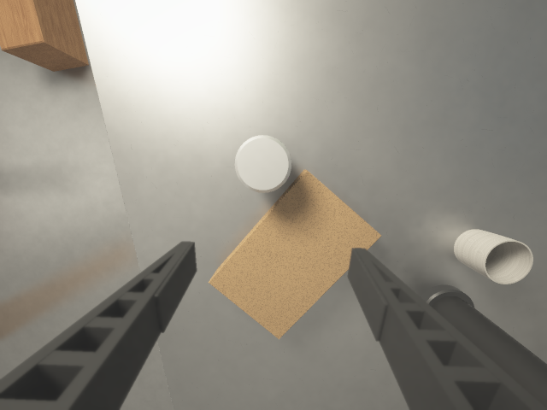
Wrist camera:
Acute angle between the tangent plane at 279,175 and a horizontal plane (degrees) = 2 degrees
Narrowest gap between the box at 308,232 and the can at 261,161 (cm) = 1.5 cm
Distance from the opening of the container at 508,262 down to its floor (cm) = 6.6 cm
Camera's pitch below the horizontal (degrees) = 80 degrees
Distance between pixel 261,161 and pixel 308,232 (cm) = 13.9 cm
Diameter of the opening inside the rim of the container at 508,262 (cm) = 6.5 cm
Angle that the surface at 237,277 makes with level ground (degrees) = 0 degrees
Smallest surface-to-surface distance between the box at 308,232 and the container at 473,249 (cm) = 14.9 cm
